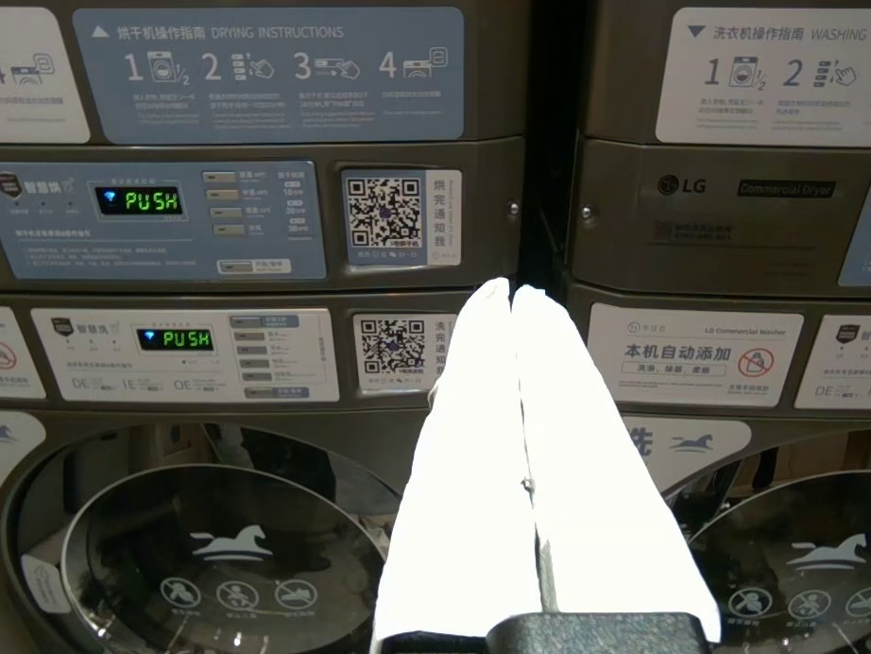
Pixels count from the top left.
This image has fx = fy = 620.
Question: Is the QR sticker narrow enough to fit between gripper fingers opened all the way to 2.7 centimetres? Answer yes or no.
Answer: no

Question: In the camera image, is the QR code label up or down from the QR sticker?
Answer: down

